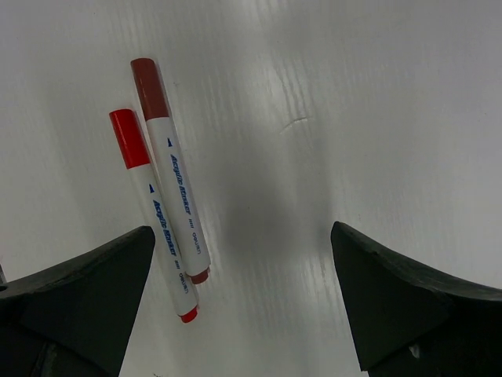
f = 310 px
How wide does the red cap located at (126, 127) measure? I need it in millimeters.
13 millimeters
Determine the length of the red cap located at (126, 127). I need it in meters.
0.031 meters
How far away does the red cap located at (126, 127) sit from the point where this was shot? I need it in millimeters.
166 millimeters
